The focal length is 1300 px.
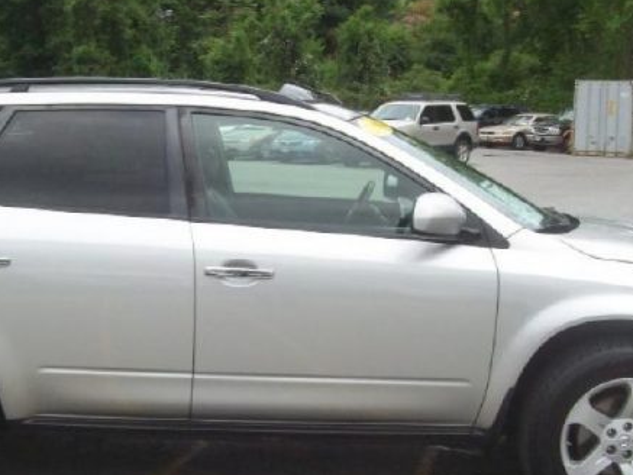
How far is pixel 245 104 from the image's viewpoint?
5360 millimetres

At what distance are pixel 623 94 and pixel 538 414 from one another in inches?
1686

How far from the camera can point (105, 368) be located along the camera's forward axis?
510 centimetres

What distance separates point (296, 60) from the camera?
4430 centimetres

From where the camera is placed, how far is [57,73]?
48380mm

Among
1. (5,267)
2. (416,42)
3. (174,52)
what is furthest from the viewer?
(416,42)

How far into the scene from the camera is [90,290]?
5.05 meters

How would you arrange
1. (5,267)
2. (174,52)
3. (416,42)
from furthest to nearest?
(416,42) → (174,52) → (5,267)

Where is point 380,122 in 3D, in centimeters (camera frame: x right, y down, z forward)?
(28, -52, 587)

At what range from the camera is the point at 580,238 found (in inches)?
213

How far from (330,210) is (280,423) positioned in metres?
0.90

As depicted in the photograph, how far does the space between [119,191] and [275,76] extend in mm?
39348

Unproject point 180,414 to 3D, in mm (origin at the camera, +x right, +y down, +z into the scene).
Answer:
(-542, 707, 5134)

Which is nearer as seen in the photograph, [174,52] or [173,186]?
[173,186]

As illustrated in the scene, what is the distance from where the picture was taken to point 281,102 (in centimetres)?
545

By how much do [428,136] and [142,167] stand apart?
31.3 metres

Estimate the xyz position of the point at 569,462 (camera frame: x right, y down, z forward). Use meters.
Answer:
(0.99, 0.88, 5.11)

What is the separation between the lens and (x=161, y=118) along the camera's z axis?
535 centimetres

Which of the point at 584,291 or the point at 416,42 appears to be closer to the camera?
the point at 584,291

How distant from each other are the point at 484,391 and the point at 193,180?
1.43m

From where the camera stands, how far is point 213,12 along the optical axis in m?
55.7

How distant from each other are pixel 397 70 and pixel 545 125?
16.7 metres

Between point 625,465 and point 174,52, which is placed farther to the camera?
point 174,52
